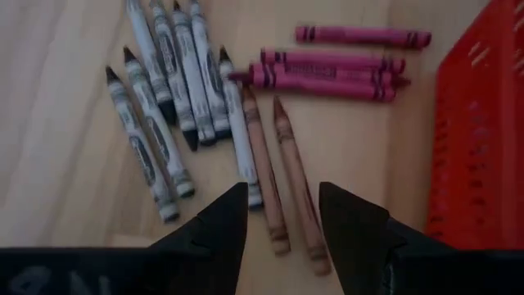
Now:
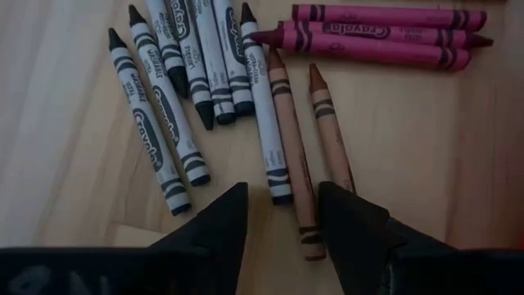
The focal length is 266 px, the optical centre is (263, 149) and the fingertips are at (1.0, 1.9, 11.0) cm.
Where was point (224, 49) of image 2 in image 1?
[206, 85]
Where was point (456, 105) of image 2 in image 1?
[387, 129]
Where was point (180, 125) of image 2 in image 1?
[170, 148]
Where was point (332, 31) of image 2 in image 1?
[292, 72]
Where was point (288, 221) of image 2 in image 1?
[261, 224]
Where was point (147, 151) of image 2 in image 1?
[142, 169]
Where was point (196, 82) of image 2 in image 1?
[183, 112]
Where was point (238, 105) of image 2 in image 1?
[218, 131]
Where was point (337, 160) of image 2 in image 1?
[297, 174]
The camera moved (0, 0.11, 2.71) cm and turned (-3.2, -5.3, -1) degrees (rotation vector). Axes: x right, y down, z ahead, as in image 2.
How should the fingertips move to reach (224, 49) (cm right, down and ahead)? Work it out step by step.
In image 1: (206, 85)
Lens distortion: small
Corrected for the turn = (206, 85) rotated by (3.2, 5.3, 1) degrees = (232, 69)
Shift in y = 69 - 49 = 20 px
Pixels from centre = 69 - 149 = -80 px
Depth = (focal length · move down - pixels from centre · move ahead) / shift = (266 · 0.11 - (-80) · 2.71) / 20 = (29.26 - (-216.8)) / 20 = 246.06 / 20 = 12.3 cm
Right of the camera = (x - centre x) · depth / focal length = (224 - 263) · 12.3 / 266 = -1.8 cm
Down from the camera = (y - centre y) · depth / focal length = (49 - 149) · 12.3 / 266 = -4.6 cm
Offset = (right, down, depth) - fingertips = (-1.8, -4.6, 12.3) - (1.0, 1.9, 11.0) = (-2.8, -6.5, 1.3) cm
Is that point where the fingertips would close? no
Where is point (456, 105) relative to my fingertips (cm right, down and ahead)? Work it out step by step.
In image 1: (387, 129)
Lens distortion: small
Corrected for the turn = (387, 129) rotated by (3.2, 5.3, 1) degrees = (420, 115)
Shift in x = 420 - 456 = -36 px
Pixels from centre = 420 - 263 = 157 px
Depth = (focal length · move right - pixels from centre · move ahead) / shift = (266 · 0 - 157 · 2.71) / (-36) = (0 - 425.47) / (-36) = -425.47 / (-36) = 11.8 cm
Right of the camera = (x - centre x) · depth / focal length = (456 - 263) · 11.8 / 266 = 8.6 cm
Down from the camera = (y - centre y) · depth / focal length = (105 - 149) · 11.8 / 266 = -2.0 cm
Offset = (right, down, depth) - fingertips = (8.6, -2.0, 11.8) - (1.0, 1.9, 11.0) = (7.6, -3.9, 0.8) cm
Is that point where the fingertips would close? no
